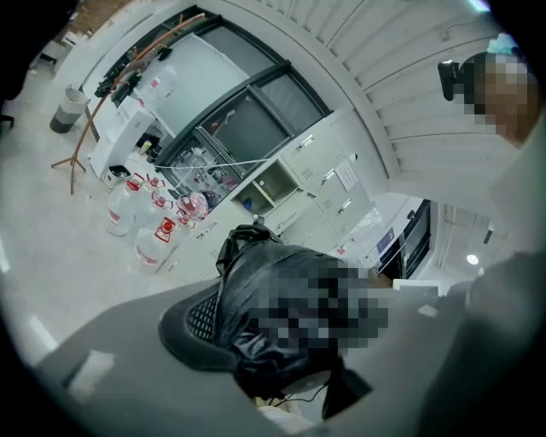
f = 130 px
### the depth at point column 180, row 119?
105.8 centimetres.

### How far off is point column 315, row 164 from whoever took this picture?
81.7 centimetres.

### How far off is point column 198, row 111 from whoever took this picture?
107.6 centimetres.

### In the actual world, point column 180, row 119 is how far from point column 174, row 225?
122.3 centimetres.

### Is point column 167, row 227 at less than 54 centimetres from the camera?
No.

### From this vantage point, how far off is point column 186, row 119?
107.1 centimetres.

